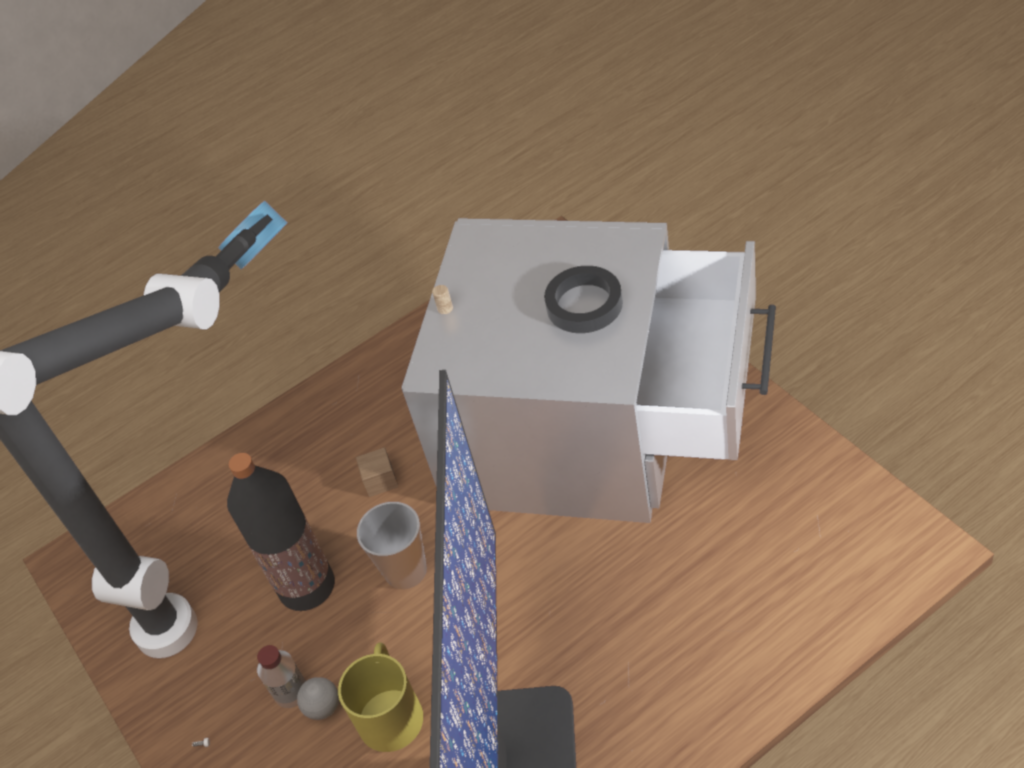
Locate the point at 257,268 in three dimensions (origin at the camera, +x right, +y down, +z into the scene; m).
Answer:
(-0.712, -0.323, 3.587)

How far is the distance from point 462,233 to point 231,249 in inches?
13.48

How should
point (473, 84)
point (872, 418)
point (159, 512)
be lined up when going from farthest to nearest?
point (473, 84) → point (872, 418) → point (159, 512)

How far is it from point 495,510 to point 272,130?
2.378 metres

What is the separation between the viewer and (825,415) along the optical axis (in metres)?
2.956

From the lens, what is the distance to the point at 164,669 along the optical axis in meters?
1.854

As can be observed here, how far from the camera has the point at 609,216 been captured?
3496 mm

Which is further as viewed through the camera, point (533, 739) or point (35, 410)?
point (533, 739)

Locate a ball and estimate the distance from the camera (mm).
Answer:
(318, 698), 1725 mm

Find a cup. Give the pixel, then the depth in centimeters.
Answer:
(390, 537), 188.4 centimeters

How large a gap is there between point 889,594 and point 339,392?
93.6 cm

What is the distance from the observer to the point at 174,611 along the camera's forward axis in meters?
1.861

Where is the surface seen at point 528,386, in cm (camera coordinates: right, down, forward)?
(2.2, 0.3, 172.1)

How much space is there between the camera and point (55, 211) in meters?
3.897

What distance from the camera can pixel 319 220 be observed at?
367.6 centimetres

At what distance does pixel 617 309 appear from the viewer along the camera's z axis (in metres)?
1.767

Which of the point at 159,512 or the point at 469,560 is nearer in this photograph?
the point at 469,560

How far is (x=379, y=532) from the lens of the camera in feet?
6.120

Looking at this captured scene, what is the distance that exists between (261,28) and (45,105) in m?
0.761
